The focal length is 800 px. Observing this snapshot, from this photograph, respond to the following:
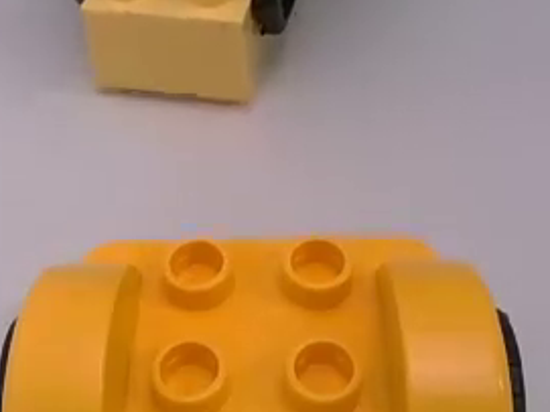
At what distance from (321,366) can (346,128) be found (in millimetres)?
73

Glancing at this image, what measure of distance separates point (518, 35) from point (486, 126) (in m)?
0.032

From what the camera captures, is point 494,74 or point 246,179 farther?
point 494,74

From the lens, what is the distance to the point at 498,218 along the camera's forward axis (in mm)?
143

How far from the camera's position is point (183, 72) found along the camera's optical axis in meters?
0.160

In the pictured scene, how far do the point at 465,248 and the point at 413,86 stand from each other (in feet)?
0.144

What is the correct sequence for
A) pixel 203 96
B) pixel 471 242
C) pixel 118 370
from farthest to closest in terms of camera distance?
pixel 203 96 → pixel 471 242 → pixel 118 370

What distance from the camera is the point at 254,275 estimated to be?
10.7cm

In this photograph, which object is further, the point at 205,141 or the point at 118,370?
the point at 205,141

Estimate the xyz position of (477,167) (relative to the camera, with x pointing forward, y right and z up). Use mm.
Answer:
(151, 38, 7)

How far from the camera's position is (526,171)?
0.151m

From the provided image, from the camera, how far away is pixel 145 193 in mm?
147

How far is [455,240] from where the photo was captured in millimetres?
140

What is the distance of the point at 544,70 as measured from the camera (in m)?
0.171

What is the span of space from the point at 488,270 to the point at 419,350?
5.3 cm

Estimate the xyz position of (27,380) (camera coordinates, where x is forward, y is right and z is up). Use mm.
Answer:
(84, -27, -19)

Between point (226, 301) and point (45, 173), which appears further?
point (45, 173)

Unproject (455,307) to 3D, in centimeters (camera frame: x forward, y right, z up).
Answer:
(9.0, 2.0, -1.1)

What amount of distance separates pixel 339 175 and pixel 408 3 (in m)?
0.060

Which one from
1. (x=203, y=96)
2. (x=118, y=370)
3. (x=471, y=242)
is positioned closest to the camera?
(x=118, y=370)

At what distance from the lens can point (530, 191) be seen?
5.80 inches

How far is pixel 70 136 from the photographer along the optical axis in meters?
0.157

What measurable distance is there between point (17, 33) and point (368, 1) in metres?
0.082
